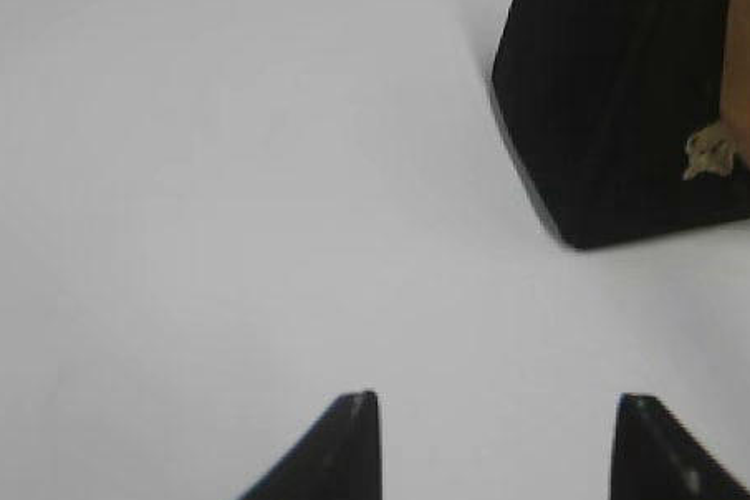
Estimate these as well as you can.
How far from the camera would you say the bag @ (649, 60) is? (Unit: centimeters) Number only.
=> 29.1
Before grasping the bag @ (649, 60), should you move the gripper right? Write 1 for yes and 0 for no.
=> 1
To aim straight at the bag @ (649, 60), how far up or down in the gripper frame should the gripper travel? (Unit: centimeters) Number only. Use signs: + is up.
=> 3.0
